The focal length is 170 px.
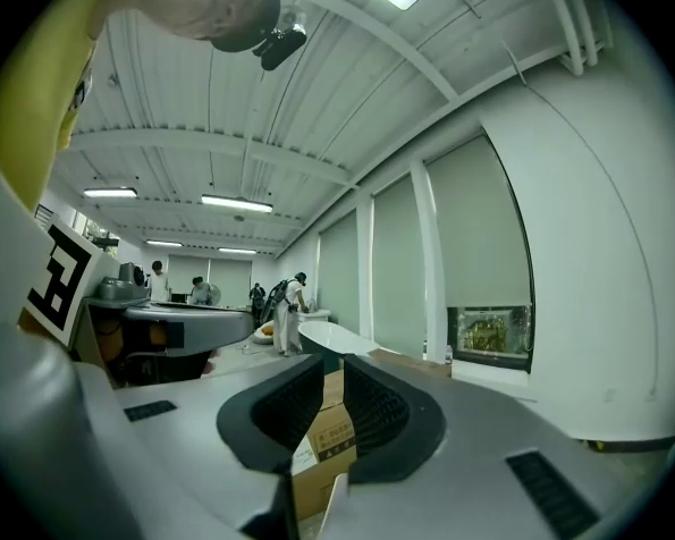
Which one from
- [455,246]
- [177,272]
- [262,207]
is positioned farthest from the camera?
[177,272]

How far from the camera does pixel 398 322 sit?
1.73m

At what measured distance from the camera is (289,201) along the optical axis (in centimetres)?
306.6

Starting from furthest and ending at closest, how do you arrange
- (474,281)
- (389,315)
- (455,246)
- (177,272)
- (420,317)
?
(177,272) > (389,315) > (420,317) > (455,246) > (474,281)

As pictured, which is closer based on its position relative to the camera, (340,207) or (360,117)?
(360,117)

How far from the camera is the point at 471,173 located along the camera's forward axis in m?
1.20

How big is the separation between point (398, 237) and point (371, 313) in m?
0.97

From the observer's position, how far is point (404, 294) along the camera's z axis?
5.632 feet

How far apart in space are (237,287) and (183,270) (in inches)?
74.65

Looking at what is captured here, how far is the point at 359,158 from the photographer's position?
2.04 meters

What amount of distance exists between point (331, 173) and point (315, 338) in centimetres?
224.7

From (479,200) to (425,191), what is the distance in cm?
53.4

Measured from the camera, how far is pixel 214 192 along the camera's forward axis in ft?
8.18

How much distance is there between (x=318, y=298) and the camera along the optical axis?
11.304ft

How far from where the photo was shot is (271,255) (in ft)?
17.47

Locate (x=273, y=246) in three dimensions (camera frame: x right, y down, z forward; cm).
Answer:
(-189.8, -70.0, 492.2)

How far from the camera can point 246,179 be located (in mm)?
2321

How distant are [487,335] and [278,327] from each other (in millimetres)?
2824

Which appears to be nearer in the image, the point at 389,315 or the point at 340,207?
the point at 389,315

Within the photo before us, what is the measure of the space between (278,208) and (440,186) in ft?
9.54

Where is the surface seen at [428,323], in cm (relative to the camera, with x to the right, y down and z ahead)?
(79.4, 46.9, 136.7)

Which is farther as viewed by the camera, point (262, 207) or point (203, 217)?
point (203, 217)

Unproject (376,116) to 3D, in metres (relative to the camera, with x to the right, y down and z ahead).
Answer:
(0.405, -1.591, 1.410)
